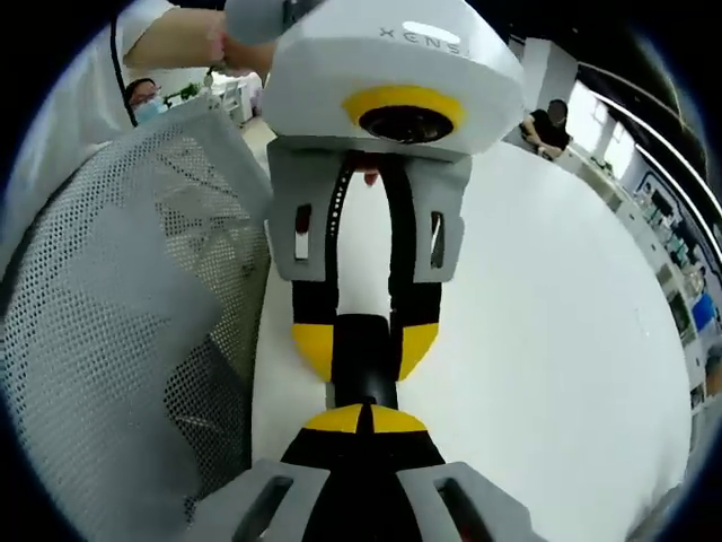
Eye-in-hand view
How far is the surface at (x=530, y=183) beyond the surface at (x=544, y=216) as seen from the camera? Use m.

The surface at (x=530, y=183) is 0.082 m farther back.

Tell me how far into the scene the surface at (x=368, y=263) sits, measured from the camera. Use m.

0.207 m, roughly.

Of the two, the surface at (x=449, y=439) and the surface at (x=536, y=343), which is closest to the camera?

The surface at (x=449, y=439).

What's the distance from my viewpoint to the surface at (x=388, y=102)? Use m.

Approximately 0.038 m.

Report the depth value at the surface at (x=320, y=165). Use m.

It's about 0.086 m away.

